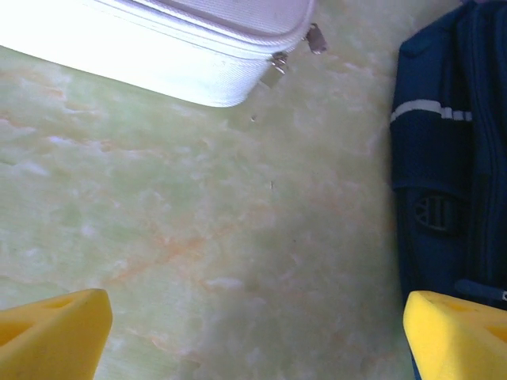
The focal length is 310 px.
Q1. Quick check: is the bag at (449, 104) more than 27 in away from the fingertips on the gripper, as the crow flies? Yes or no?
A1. no

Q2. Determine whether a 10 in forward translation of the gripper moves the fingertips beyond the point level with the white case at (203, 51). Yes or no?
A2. yes

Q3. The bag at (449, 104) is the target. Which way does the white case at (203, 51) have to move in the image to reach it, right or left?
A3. right

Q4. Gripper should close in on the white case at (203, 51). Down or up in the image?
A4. up

